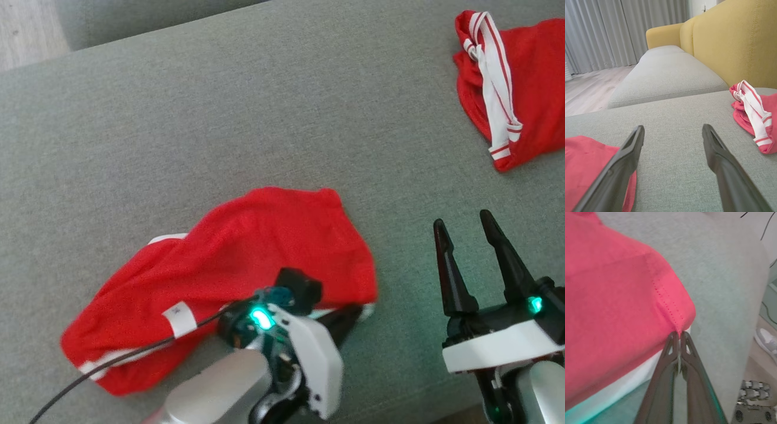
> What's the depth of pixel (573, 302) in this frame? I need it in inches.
3.3 in
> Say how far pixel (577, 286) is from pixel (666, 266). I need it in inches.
2.5 in
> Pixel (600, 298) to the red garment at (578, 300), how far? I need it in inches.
0.4 in
